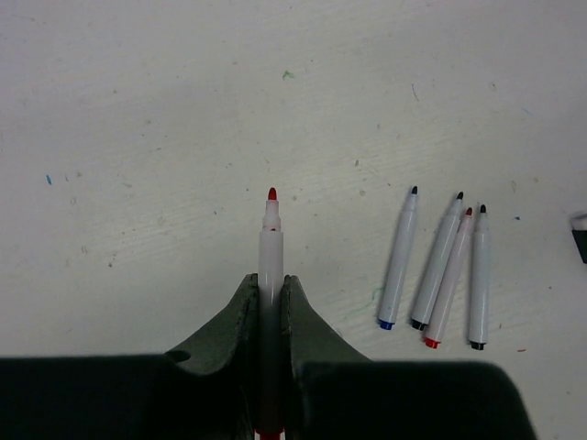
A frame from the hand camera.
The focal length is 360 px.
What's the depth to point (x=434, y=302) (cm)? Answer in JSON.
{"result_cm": 21.6}

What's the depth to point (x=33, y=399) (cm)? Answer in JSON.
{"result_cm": 3.1}

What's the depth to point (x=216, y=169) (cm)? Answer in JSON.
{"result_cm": 21.8}

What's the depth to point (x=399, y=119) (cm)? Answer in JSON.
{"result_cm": 22.2}

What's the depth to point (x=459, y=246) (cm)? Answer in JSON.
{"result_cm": 21.7}

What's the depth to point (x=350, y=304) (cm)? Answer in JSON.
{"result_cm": 21.8}

